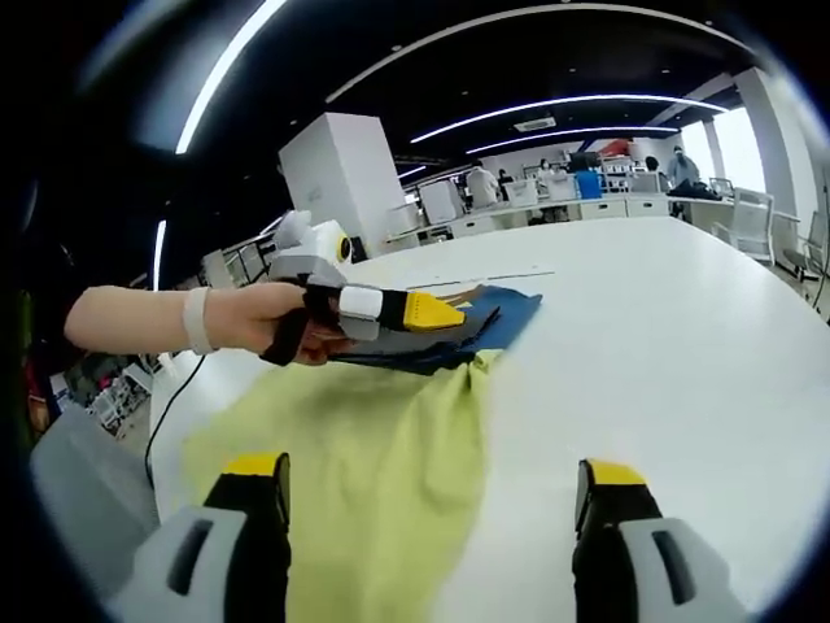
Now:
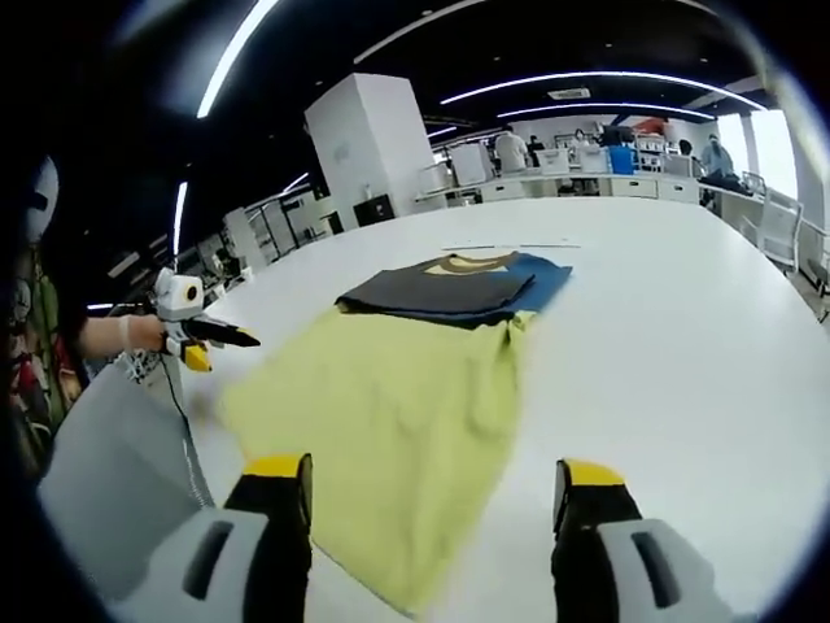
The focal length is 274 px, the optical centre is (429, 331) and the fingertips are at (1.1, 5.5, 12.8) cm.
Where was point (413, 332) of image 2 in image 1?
[365, 381]
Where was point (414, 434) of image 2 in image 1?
[355, 501]
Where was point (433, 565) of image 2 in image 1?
out of view
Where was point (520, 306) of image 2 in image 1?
[484, 345]
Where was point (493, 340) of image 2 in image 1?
[451, 386]
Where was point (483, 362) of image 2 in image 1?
[435, 415]
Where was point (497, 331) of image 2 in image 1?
[456, 375]
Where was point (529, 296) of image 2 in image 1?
[495, 332]
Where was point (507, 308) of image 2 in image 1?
[469, 347]
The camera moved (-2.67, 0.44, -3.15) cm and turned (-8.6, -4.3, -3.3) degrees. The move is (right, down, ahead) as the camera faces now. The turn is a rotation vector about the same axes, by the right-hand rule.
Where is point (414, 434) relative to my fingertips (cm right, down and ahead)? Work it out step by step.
In image 1: (355, 501)
Lens distortion: too large to triangulate
Estimated depth ≈ 18.8 cm
Right of the camera ≈ -1.1 cm
Down from the camera ≈ 7.4 cm
From the fingertips = (right, down, depth) − fingertips = (-1.1, 7.4, 18.8) − (1.1, 5.5, 12.8) = (-2.2, 1.9, 6.0) cm
If I closed now, would that point be between the fingertips? no
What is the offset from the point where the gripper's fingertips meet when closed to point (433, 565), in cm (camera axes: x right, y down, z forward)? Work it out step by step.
In image 1: out of view, so can't triangulate
Estimated depth ≈ 10.4 cm
Right of the camera ≈ 0.2 cm
Down from the camera ≈ 12.2 cm
From the fingertips = (right, down, depth) − fingertips = (0.2, 12.2, 10.4) − (1.1, 5.5, 12.8) = (-0.9, 6.7, -2.4) cm
If I closed now, would that point be between the fingertips? no
